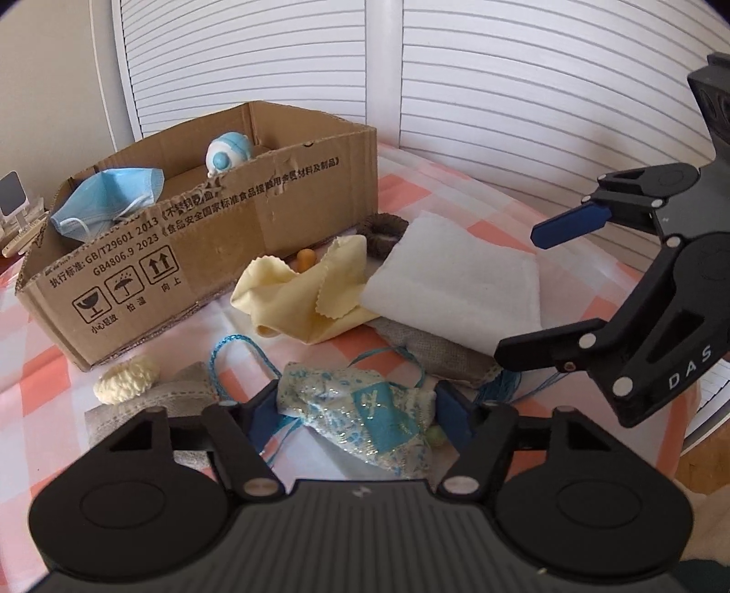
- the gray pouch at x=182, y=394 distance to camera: 0.15 meters
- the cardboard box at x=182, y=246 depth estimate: 0.17 meters
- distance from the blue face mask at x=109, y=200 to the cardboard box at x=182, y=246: 0.17 meters
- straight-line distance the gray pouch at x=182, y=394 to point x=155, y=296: 0.07 meters
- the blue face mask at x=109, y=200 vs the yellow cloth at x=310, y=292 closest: the yellow cloth
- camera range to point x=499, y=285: 0.19 meters
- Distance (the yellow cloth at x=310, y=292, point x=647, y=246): 0.46 meters
